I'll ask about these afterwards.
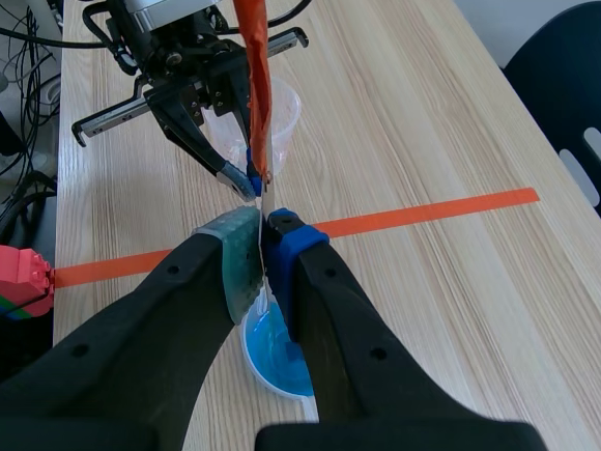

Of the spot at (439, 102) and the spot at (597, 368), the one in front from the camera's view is the spot at (597, 368).
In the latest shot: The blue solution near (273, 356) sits 35.9 cm from the camera.
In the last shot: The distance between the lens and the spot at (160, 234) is 41.1 cm.
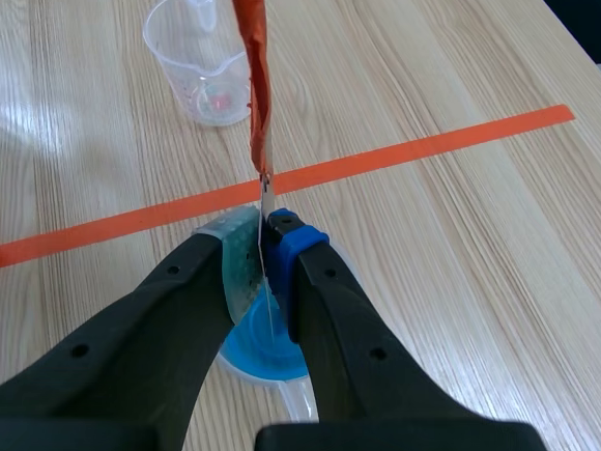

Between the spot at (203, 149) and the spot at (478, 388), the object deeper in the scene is the spot at (203, 149).
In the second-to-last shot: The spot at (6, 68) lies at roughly 121.7 cm from the camera.
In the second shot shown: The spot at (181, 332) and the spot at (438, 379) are 26.0 cm apart.
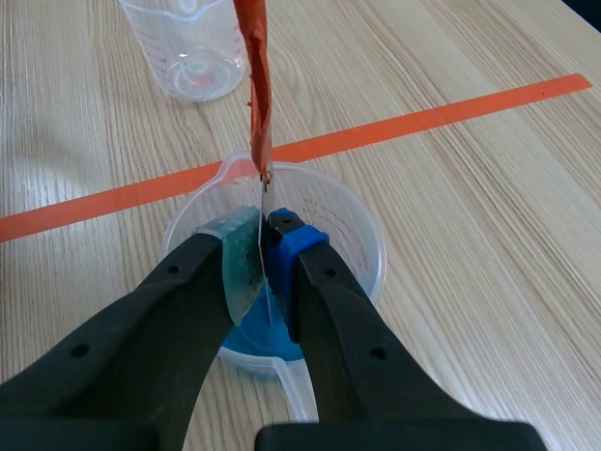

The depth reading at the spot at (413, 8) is 40.1 cm.
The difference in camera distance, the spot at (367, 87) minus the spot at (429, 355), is 10.8 cm.
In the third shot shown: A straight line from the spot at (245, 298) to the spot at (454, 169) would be 23.1 cm long.
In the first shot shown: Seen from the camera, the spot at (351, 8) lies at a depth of 60.7 cm.
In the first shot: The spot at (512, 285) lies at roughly 42.2 cm from the camera.
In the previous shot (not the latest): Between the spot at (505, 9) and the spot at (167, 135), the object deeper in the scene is the spot at (505, 9).
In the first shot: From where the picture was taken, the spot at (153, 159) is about 45.0 cm away.
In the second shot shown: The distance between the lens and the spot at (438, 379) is 29.2 cm.
